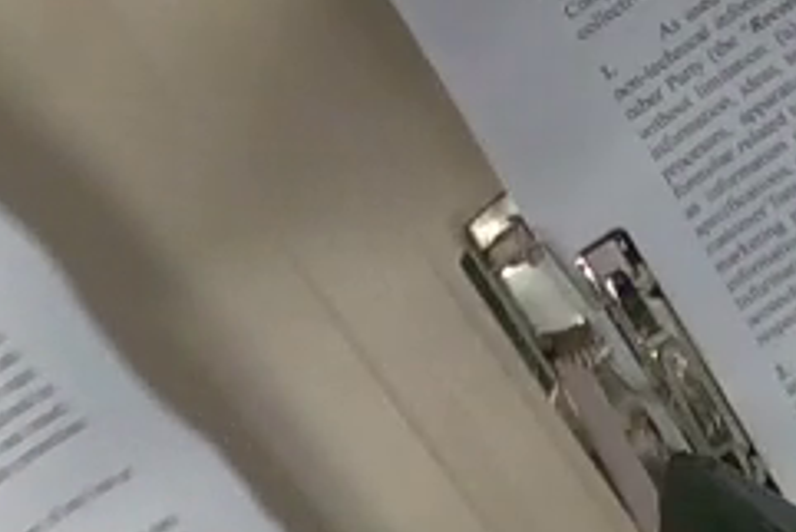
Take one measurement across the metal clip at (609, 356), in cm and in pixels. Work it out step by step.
Real span ≈ 2.8 cm
Edges: (549, 395), (675, 315)
Span in the image = sqrt((675 - 549)^2 + (395 - 315)^2) = 149 px
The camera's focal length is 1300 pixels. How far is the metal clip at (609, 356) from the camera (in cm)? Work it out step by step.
Distance from the camera = focal length * real span / span in the image = 1300 * 2.8 / 149 = 24.4 cm
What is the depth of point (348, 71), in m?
0.223
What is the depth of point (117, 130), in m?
0.222
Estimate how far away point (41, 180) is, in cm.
22.3
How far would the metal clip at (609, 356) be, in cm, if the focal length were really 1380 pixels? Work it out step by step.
Distance from the camera = focal length * real span / span in the image = 1380 * 2.8 / 149 = 25.9 cm
